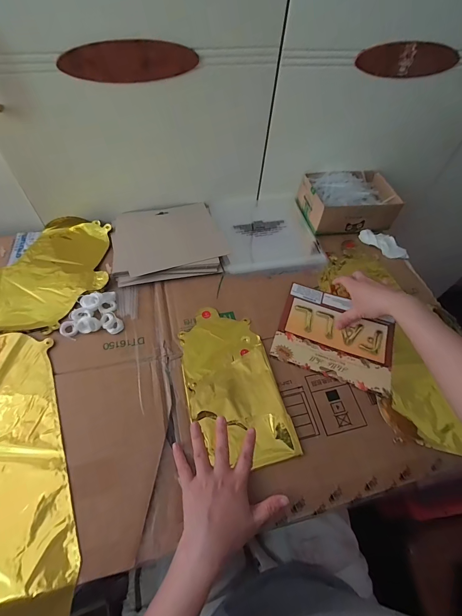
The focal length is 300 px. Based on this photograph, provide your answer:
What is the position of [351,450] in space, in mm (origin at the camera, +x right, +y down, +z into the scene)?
(171, 202, 425)

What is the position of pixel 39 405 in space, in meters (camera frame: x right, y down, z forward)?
(-0.269, 0.137, 0.422)

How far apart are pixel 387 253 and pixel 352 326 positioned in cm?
21.6

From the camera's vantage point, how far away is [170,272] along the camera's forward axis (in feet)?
1.836

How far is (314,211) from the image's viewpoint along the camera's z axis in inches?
25.22

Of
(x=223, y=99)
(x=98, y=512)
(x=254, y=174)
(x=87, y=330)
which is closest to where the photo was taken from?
(x=98, y=512)

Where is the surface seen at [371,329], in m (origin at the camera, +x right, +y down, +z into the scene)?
(0.247, 0.038, 0.528)

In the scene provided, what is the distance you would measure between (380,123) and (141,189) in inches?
28.11

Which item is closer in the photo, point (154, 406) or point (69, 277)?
point (154, 406)

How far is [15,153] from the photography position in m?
0.515

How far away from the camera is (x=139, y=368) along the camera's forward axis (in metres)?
0.464

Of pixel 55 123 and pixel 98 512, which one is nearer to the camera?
pixel 98 512

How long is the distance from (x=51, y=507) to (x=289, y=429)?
0.313 meters

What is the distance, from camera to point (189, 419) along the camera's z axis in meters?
0.429

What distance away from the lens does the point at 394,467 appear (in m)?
0.418

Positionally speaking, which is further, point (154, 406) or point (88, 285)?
point (88, 285)

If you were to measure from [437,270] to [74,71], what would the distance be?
1206 mm

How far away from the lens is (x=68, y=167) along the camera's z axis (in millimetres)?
577

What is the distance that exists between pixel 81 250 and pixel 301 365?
1.531 feet

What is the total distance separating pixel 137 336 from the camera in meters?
0.495

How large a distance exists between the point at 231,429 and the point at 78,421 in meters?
0.214

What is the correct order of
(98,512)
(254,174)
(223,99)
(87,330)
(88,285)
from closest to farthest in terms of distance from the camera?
(98,512), (87,330), (88,285), (223,99), (254,174)

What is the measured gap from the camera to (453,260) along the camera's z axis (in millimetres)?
1054
